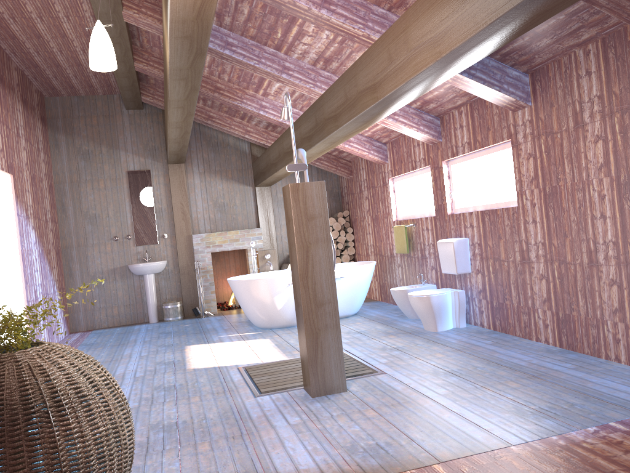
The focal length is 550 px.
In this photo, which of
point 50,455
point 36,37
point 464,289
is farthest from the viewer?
point 36,37

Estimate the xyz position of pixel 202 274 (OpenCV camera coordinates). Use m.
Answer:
(-1.80, 0.60, 8.71)

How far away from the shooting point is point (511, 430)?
9.28ft

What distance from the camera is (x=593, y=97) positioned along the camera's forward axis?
3759 millimetres

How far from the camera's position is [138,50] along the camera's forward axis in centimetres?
661

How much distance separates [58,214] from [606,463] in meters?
8.06

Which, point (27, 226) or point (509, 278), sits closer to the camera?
point (509, 278)

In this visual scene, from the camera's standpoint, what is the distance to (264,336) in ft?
20.6

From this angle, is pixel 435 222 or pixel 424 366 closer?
pixel 424 366

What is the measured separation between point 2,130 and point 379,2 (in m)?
4.43

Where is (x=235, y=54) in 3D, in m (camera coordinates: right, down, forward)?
(-0.78, -1.78, 5.35)

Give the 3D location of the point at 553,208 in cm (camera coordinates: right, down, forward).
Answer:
(187, -22, 427)

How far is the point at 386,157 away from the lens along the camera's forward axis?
736 centimetres

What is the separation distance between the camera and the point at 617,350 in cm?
379

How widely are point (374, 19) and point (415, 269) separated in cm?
356

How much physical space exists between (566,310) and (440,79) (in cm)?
213

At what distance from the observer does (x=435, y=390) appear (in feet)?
11.9

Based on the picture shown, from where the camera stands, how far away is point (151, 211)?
8704 millimetres

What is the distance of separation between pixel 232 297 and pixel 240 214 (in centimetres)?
146

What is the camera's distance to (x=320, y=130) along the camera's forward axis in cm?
518

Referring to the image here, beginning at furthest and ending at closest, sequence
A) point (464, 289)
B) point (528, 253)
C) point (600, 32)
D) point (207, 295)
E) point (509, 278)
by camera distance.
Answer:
1. point (207, 295)
2. point (464, 289)
3. point (509, 278)
4. point (528, 253)
5. point (600, 32)

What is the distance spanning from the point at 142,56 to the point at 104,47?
3.22 m
